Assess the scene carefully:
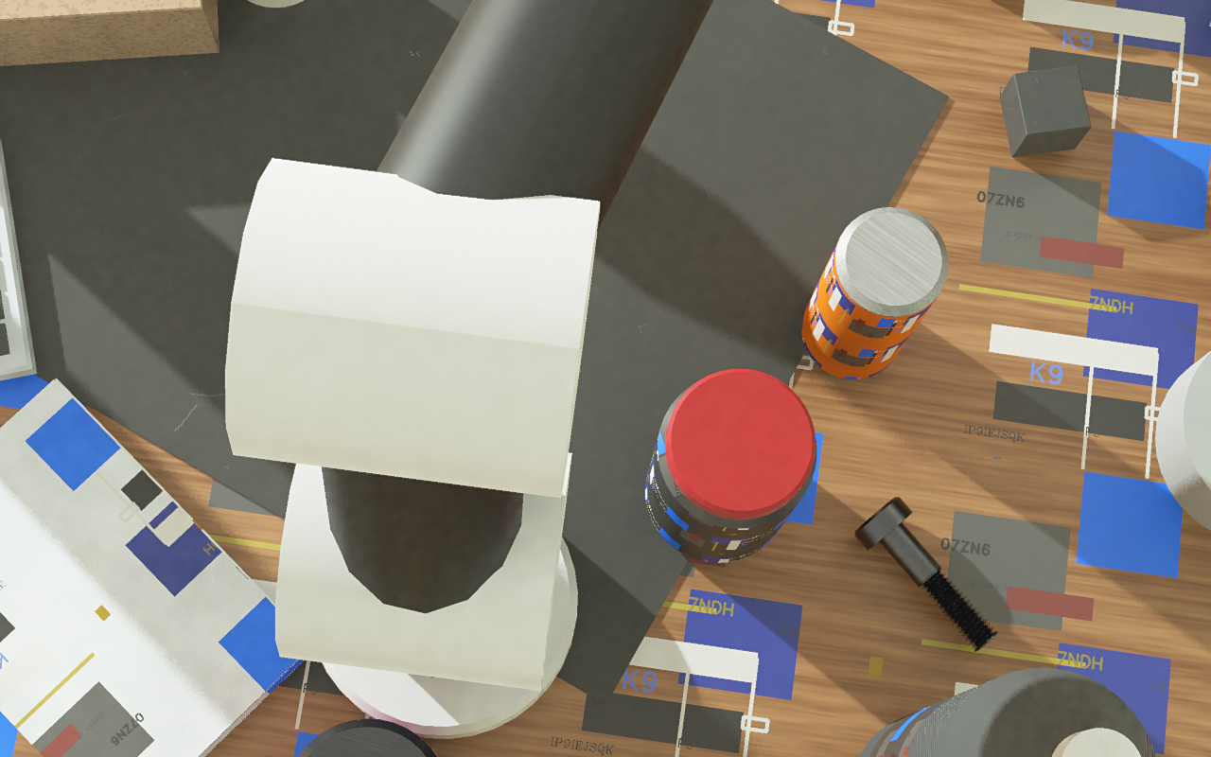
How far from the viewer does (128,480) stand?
3.403 feet

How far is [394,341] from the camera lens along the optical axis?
2.115 ft

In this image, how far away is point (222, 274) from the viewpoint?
3.548 feet

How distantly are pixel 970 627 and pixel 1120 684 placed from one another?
87mm

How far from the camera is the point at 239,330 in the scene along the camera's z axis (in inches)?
25.40

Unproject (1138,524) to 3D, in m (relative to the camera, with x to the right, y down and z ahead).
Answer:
(0.276, 0.076, 1.068)

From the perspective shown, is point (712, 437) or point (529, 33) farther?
point (712, 437)

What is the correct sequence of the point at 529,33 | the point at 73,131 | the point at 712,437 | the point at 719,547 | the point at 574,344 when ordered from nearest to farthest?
1. the point at 574,344
2. the point at 529,33
3. the point at 712,437
4. the point at 719,547
5. the point at 73,131

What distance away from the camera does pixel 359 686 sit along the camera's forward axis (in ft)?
3.28

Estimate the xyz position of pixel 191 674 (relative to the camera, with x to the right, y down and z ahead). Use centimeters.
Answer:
(-20.4, 14.6, 101.6)

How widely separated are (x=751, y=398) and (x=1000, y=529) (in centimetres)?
20.0

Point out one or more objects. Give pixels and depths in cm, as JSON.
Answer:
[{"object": "jar", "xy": [729, 465], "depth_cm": 93.1}, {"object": "can", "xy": [874, 292], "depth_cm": 95.1}]

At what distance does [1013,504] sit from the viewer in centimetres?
106.9

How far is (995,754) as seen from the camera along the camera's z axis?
0.78 meters

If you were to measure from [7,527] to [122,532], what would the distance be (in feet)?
0.19

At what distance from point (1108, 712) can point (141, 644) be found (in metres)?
0.48

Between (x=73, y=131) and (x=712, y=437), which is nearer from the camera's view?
(x=712, y=437)

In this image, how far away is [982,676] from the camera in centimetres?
104.7
